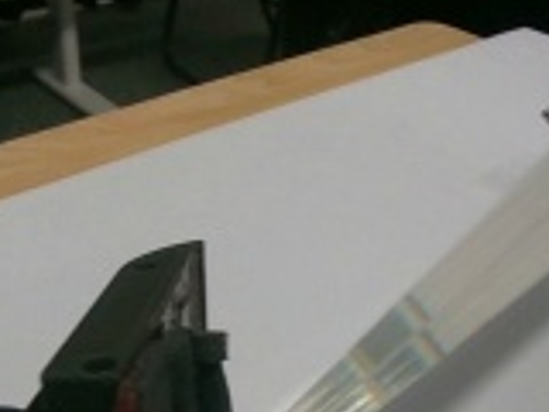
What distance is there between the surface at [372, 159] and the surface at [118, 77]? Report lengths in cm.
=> roughly 177.4 centimeters
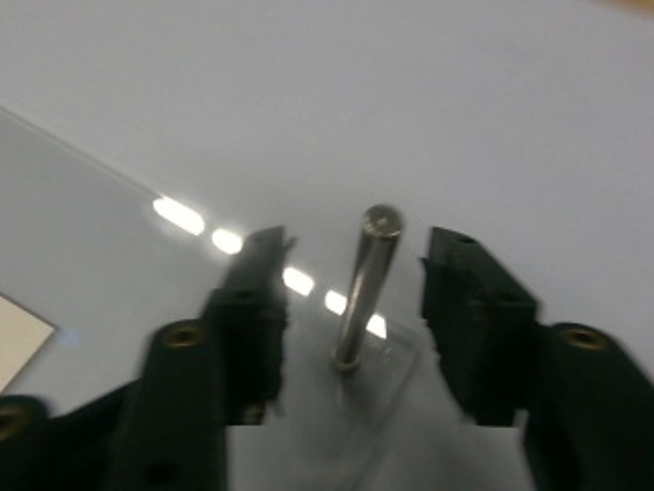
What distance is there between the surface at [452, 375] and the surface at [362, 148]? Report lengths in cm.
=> roughly 10.8 centimeters
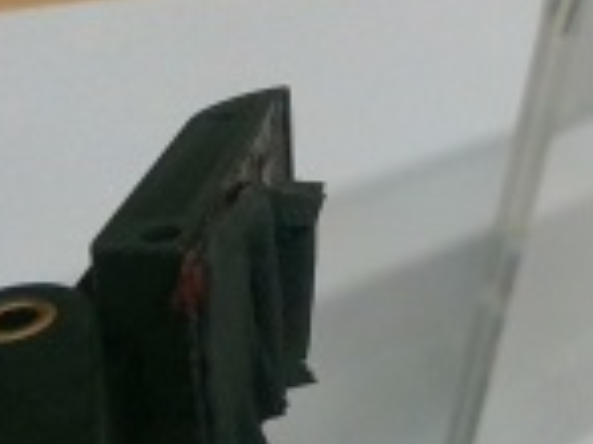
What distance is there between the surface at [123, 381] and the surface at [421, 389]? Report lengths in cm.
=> roughly 20.1 centimeters
